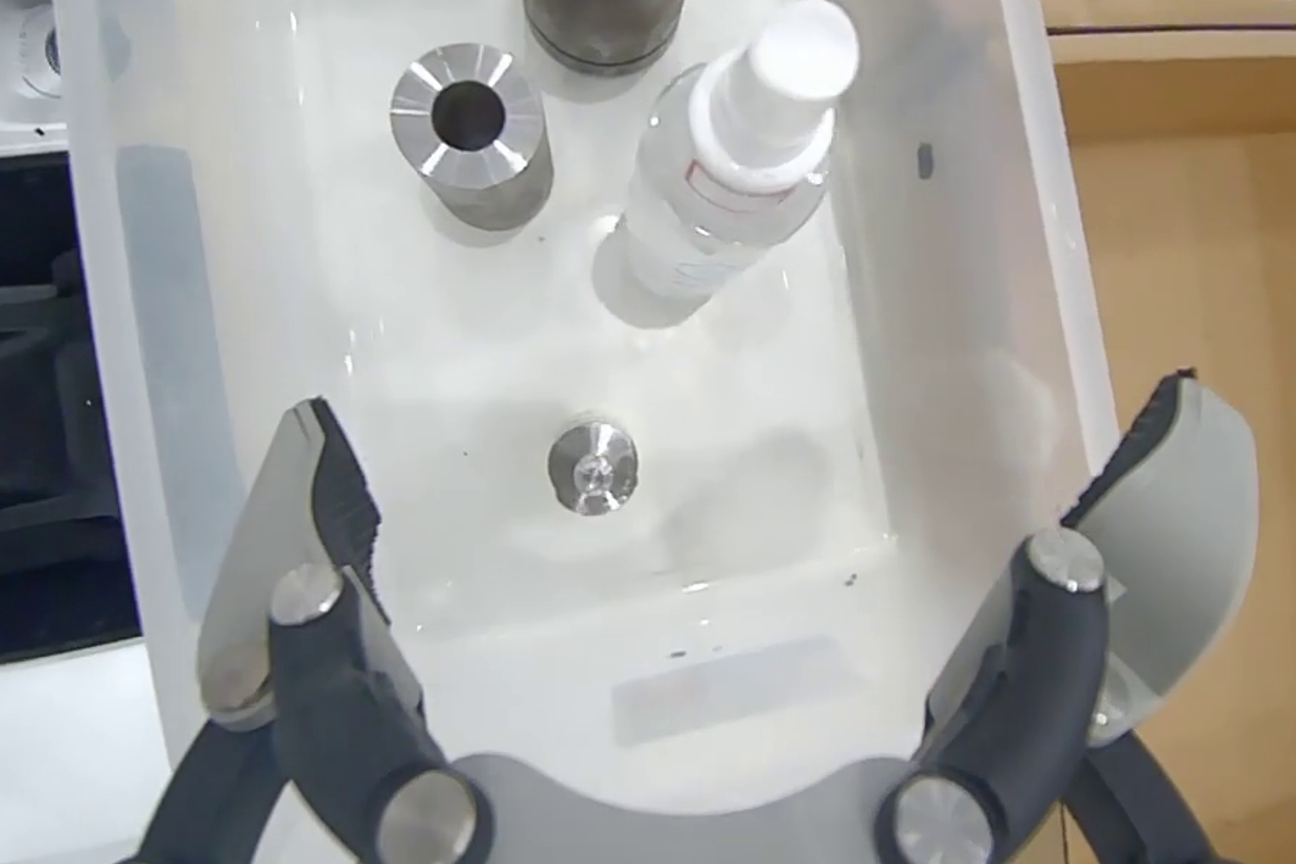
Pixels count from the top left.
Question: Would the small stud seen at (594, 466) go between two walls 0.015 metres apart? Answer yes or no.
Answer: no

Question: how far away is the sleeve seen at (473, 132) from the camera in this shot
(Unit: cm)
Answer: 18.4

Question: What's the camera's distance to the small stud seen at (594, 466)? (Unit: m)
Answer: 0.218

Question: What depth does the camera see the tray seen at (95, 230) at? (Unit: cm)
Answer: 11.8

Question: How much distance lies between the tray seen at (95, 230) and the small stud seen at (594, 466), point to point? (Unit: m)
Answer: 0.136

